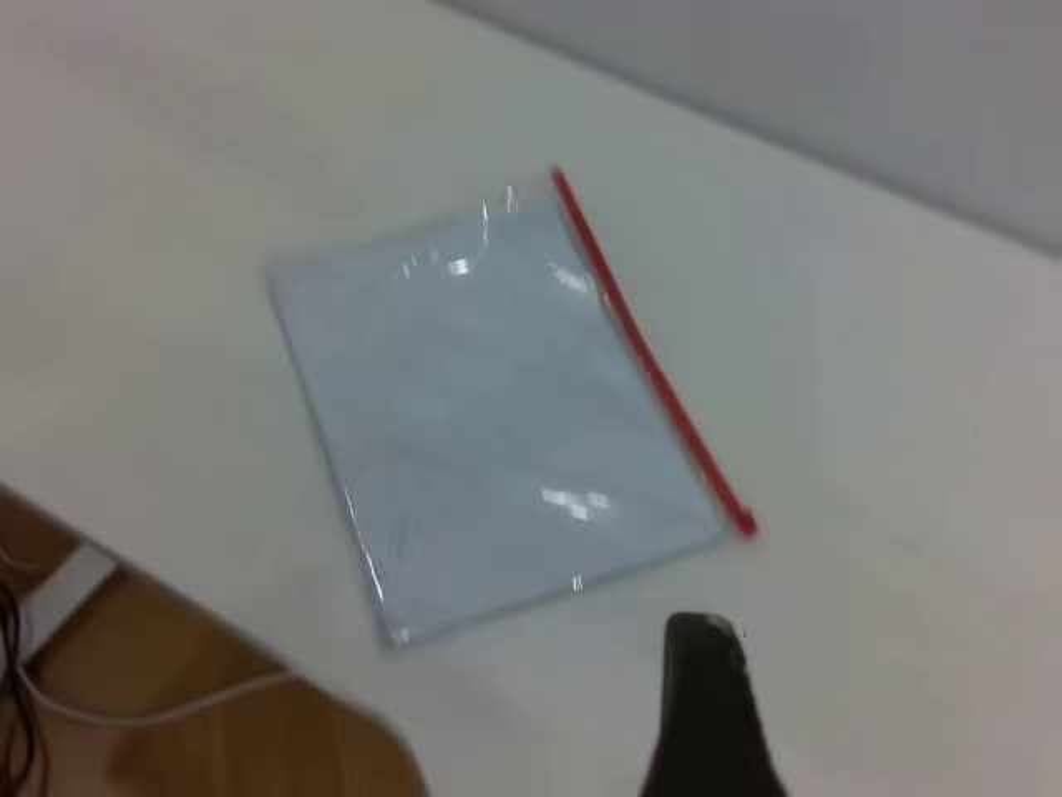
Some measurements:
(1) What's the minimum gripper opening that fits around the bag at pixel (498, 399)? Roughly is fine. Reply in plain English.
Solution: It's about 9 inches across.
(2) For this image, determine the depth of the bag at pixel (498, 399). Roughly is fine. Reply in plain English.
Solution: Looks like 26 inches.
